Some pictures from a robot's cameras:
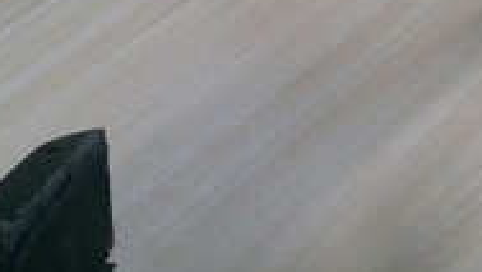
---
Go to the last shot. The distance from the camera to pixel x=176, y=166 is 154 mm.
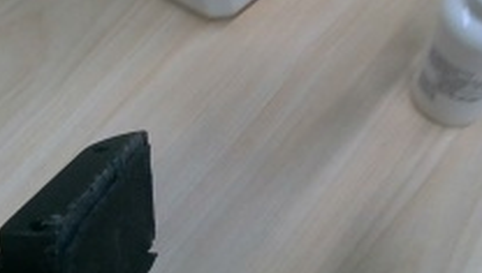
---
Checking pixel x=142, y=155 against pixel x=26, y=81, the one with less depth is pixel x=142, y=155.
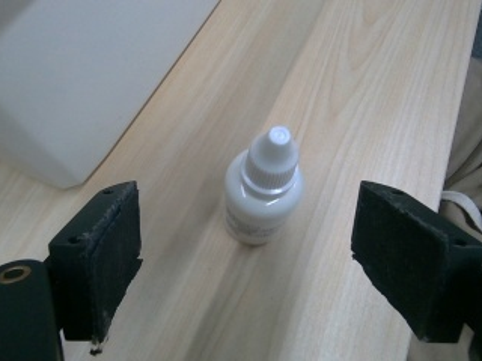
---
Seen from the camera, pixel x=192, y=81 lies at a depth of 208 mm.
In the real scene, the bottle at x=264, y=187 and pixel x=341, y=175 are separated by 90 mm, point to point.
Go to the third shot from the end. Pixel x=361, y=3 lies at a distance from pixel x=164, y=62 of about 66 mm.
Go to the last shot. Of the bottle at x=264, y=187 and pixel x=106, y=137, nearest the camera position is the bottle at x=264, y=187.
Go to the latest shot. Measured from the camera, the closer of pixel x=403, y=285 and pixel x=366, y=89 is pixel x=403, y=285.
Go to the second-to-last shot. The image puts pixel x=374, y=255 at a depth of 170 mm.
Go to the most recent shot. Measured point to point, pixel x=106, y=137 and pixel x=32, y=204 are 56 mm apart.
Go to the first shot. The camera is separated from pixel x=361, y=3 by 178 mm.
